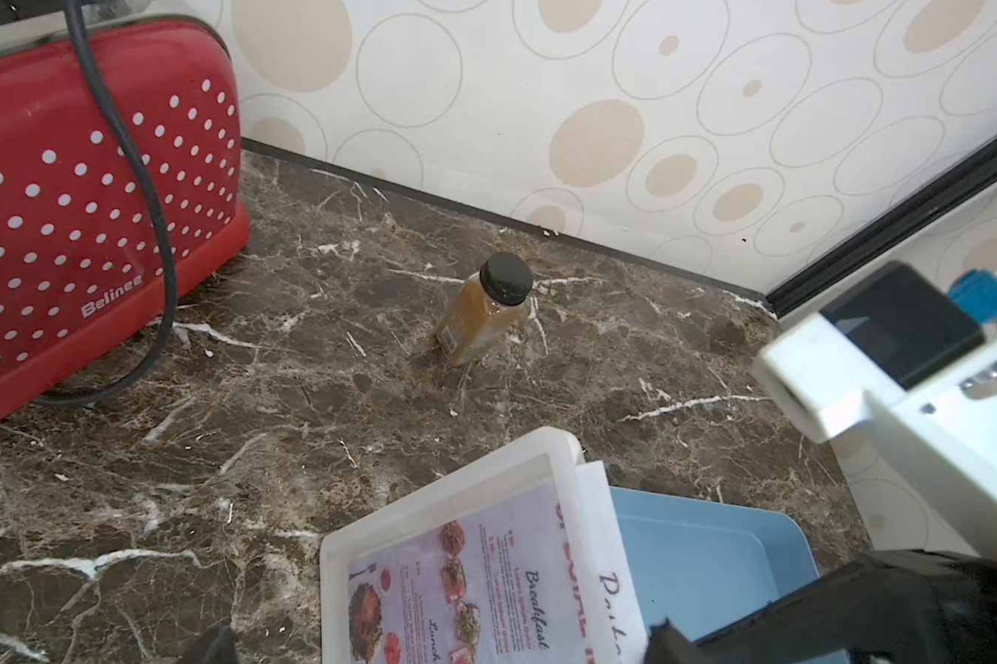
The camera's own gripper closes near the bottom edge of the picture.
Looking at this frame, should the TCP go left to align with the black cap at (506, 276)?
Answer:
No
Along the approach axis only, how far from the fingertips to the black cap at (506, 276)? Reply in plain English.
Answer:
32.4 cm.
